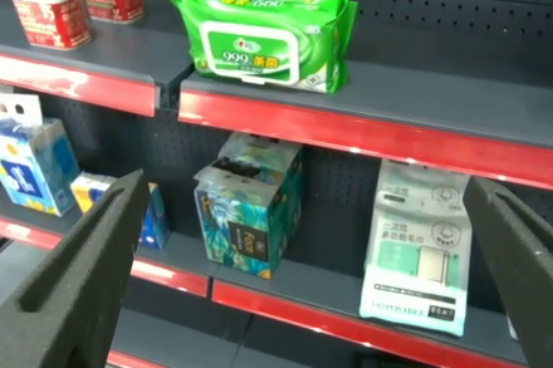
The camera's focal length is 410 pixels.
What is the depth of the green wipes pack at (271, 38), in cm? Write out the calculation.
Actual span: about 18.4 cm
Edges: (189, 35), (348, 41)
Apparent span = sqrt((348 - 189)^2 + (41 - 35)^2) = 159 px
Distance = focal length * actual span / apparent span = 410 * 18.4 / 159 = 47.4 cm
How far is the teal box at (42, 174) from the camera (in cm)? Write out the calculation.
Actual span: about 20.6 cm
Edges: (12, 118), (64, 213)
Apparent span = sqrt((64 - 12)^2 + (213 - 118)^2) = 108 px
Distance = focal length * actual span / apparent span = 410 * 20.6 / 108 = 78.2 cm
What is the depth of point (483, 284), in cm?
77.9
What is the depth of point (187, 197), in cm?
89.8
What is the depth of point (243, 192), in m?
0.656
